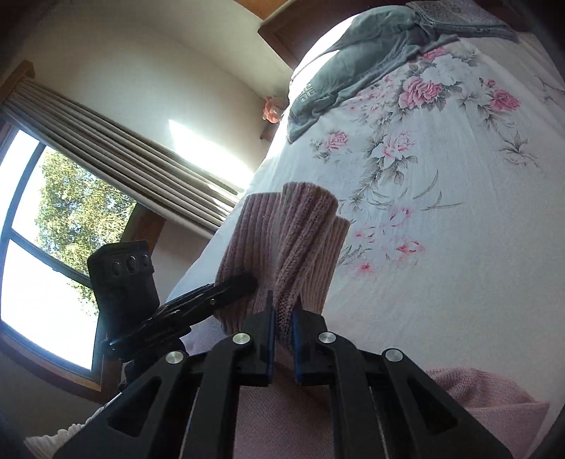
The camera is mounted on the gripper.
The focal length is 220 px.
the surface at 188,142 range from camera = 118.7 cm
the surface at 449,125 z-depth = 30.6 cm
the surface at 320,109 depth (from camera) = 69.8 cm
